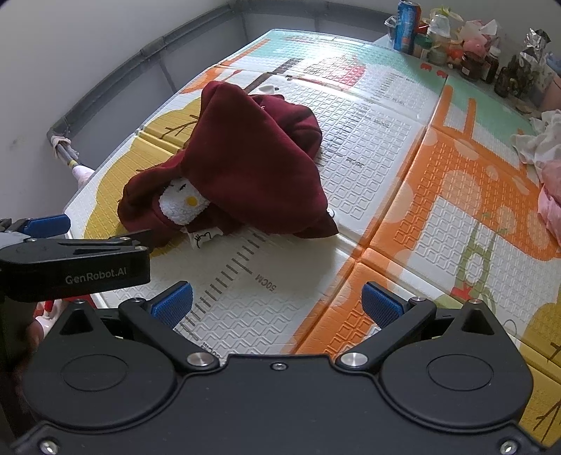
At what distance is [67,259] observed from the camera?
0.298ft

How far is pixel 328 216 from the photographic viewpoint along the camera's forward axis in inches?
11.90

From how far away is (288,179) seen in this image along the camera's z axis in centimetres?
29.3

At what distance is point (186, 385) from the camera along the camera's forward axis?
0.157 ft

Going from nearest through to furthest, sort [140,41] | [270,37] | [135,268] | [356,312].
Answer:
[135,268], [356,312], [270,37], [140,41]

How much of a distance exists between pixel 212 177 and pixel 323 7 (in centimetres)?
142.5

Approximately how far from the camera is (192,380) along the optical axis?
0.050 m

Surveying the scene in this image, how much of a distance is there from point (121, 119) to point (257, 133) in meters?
1.299

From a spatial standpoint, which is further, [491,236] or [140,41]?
[140,41]

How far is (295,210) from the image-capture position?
29.2 centimetres

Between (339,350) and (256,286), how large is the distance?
0.125 meters

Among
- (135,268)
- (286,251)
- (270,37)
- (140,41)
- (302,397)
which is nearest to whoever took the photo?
(302,397)

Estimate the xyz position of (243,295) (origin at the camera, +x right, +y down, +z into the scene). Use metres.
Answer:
(-0.044, 0.087, 0.310)

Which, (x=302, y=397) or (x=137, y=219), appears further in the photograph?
(x=137, y=219)

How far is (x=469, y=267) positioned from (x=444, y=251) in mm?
45

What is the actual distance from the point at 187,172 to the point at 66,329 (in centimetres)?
27.3

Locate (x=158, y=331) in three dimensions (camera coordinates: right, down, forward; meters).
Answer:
(-0.036, 0.032, 0.068)

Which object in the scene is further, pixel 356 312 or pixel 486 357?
pixel 356 312

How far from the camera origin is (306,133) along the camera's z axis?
369mm

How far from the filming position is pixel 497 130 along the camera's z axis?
1.293 feet

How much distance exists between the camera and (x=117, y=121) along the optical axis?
1.146m

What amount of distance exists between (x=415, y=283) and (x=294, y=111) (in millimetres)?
296

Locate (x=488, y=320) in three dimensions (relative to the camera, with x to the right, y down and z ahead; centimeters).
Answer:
(7.5, 3.4, 6.7)
